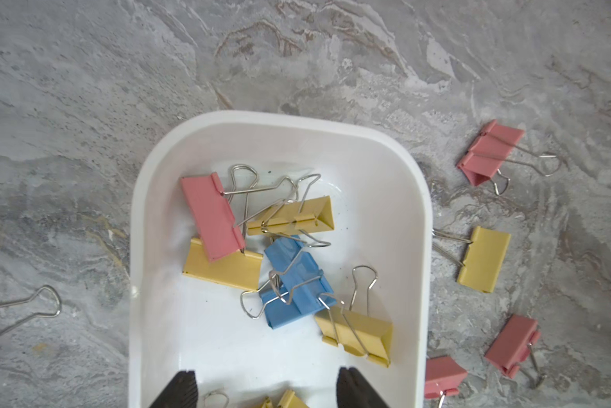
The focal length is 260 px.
Where along the depth axis is the blue clip at pixel (287, 248), counting from the camera?

Approx. 180 mm

right of the claw: the blue clip at pixel (287, 248)? Yes or no?

Yes

How far past the fingertips, in the pointing direction, is the yellow clip at pixel (235, 271)?

Approx. 83 mm

Project the fingertip-to-pink clip at pixel (222, 239) vector onto the approach axis: how long is it?

Approx. 82 mm

does the gripper need to shift right to line up with the yellow clip at pixel (235, 271)
Yes or no?

No

Sideways adjustment for the pink clip at pixel (222, 239)?

28 mm to the left

